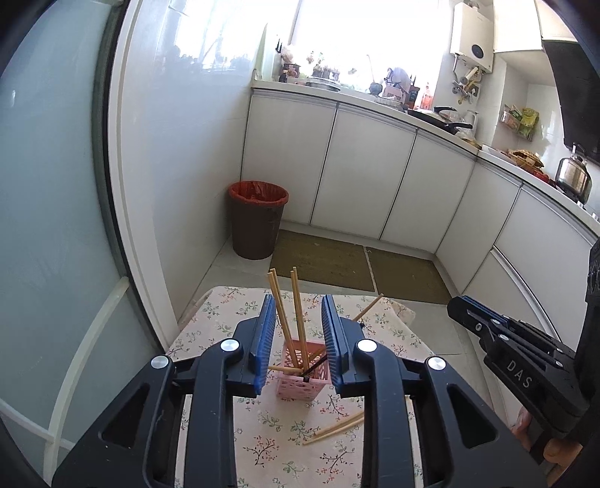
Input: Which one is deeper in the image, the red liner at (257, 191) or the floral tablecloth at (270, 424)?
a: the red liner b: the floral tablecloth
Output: a
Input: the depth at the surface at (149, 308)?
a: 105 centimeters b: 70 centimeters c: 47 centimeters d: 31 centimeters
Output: d
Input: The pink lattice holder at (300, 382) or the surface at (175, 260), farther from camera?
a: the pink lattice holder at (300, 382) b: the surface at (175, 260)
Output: b
